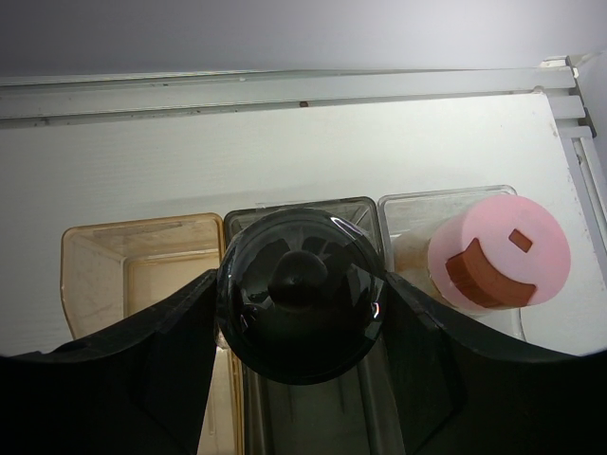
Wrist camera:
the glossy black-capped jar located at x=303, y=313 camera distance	125 mm.
